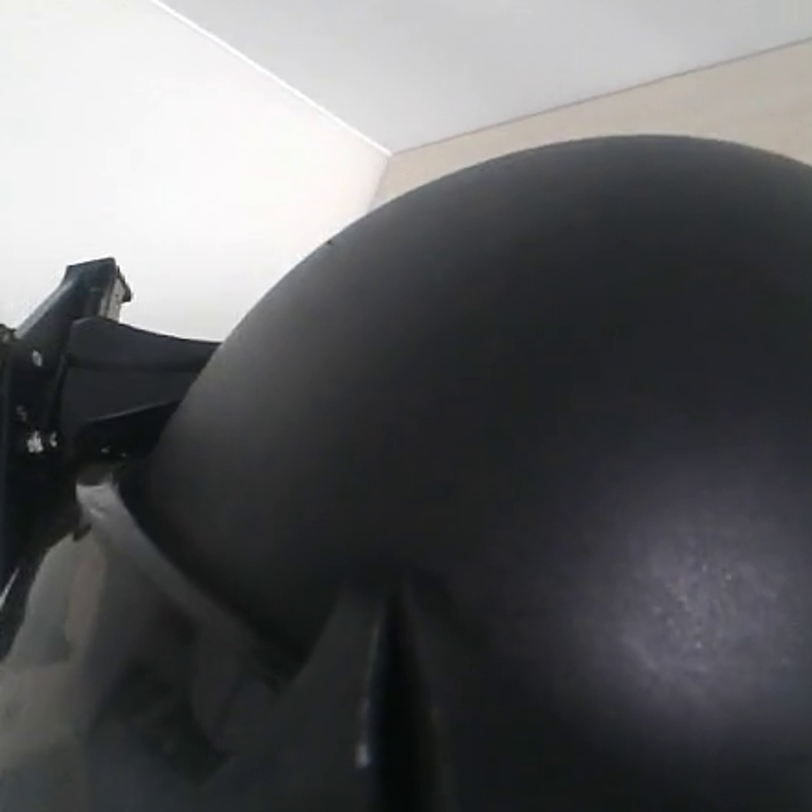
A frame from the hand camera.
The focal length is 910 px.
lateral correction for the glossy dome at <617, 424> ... right
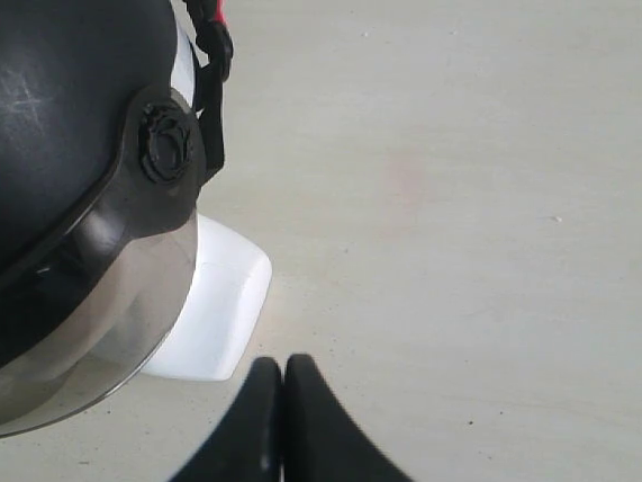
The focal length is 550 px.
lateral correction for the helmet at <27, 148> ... left
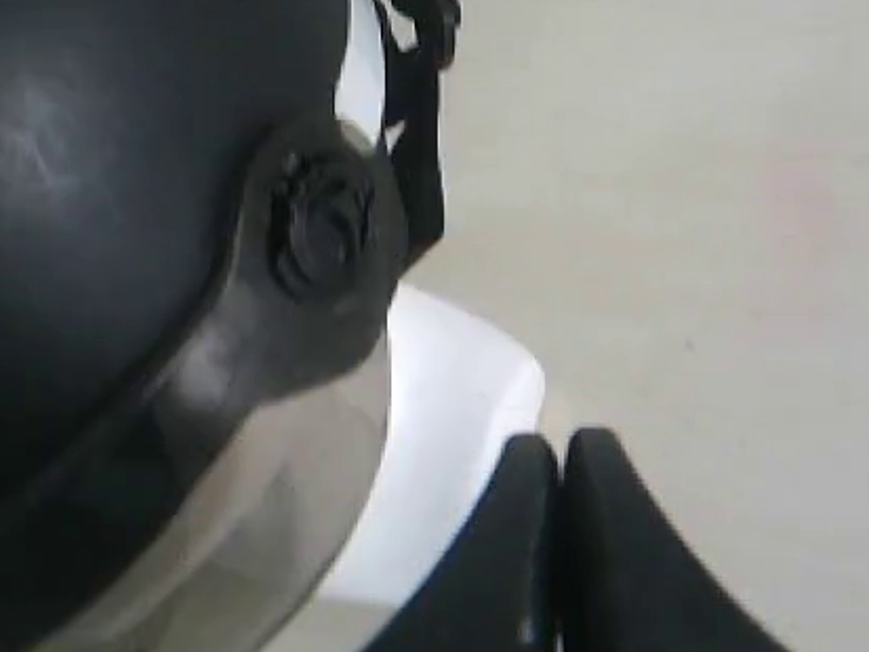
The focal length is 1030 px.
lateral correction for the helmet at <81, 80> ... left
